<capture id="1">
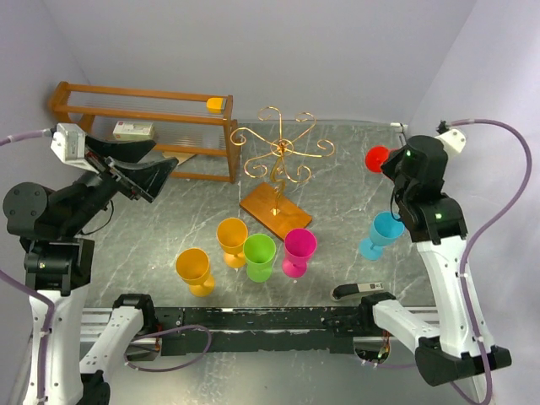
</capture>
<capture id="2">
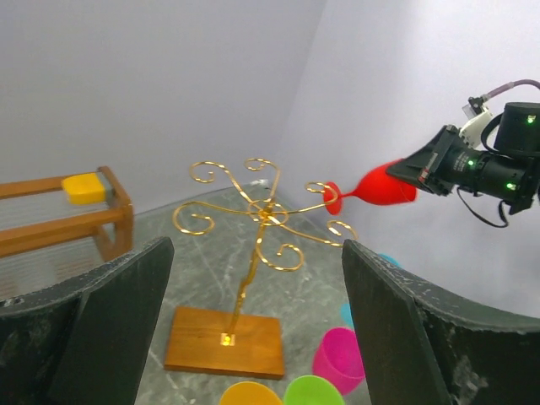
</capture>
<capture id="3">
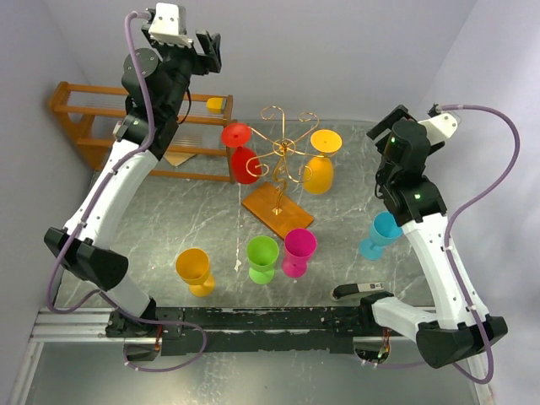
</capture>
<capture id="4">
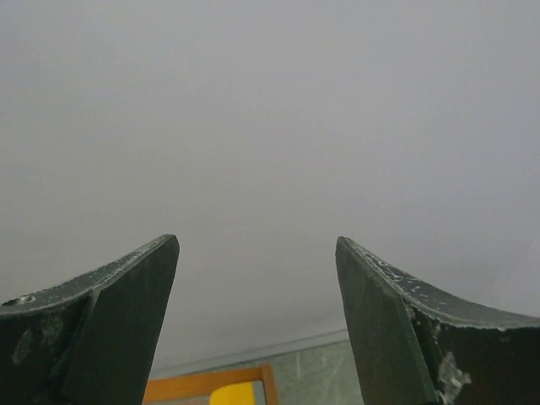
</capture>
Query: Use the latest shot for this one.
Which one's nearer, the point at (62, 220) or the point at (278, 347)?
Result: point at (62, 220)
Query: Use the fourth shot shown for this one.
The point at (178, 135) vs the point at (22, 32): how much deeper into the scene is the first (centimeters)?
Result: 10.0
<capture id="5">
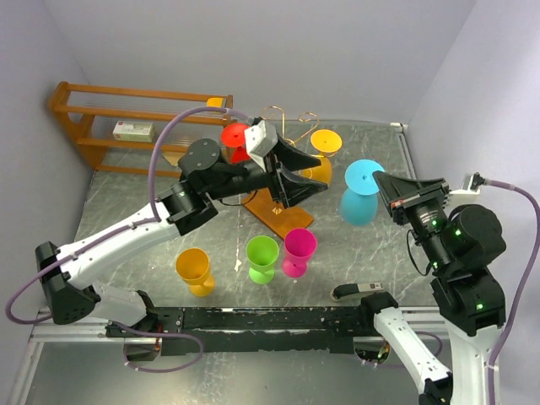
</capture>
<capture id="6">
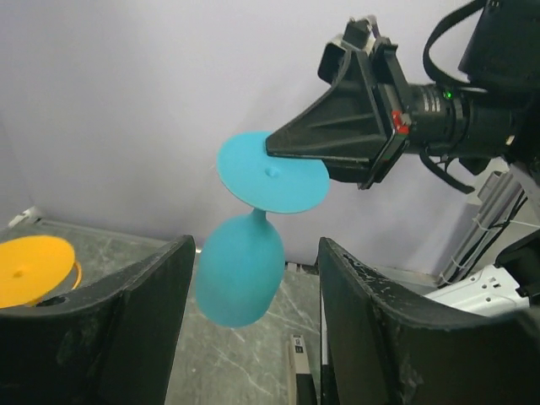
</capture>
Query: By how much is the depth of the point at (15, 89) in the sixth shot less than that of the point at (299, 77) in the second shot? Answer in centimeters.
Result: 36.3
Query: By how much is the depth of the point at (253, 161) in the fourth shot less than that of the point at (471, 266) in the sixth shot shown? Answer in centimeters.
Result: 24.0
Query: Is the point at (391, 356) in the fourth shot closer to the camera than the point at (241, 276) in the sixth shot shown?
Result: Yep
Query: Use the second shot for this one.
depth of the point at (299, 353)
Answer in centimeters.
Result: 65.8
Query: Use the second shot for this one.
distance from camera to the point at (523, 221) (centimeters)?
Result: 71.1
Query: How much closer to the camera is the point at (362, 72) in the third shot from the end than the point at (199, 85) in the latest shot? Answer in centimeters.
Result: 15.8
